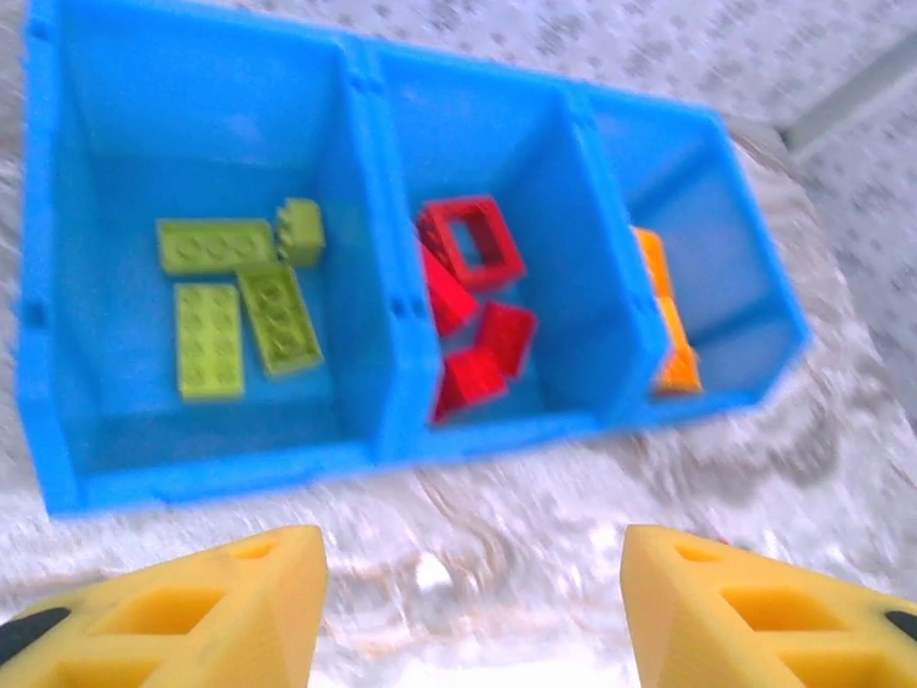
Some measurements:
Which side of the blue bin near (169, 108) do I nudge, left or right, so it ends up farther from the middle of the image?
right

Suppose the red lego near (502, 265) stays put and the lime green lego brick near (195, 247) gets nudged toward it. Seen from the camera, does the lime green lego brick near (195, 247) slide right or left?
right

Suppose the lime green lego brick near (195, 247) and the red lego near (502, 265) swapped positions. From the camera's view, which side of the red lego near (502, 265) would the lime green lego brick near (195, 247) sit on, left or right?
right

